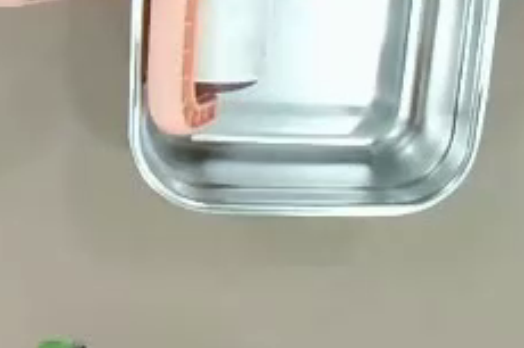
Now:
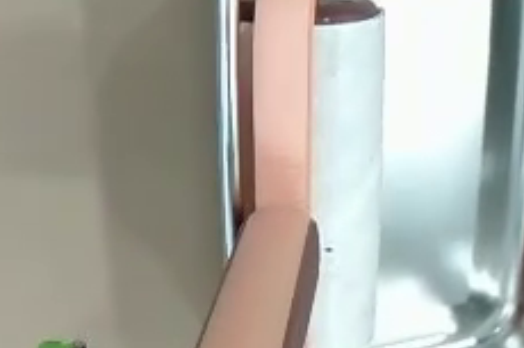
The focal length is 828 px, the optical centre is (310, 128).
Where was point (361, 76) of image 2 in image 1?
out of view
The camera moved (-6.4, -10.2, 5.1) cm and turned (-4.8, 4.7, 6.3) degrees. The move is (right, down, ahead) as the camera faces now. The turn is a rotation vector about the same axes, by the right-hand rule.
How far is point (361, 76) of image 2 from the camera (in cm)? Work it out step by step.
Same point in image 1: out of view, so can't triangulate
Depth by eye ≈ 20.4 cm
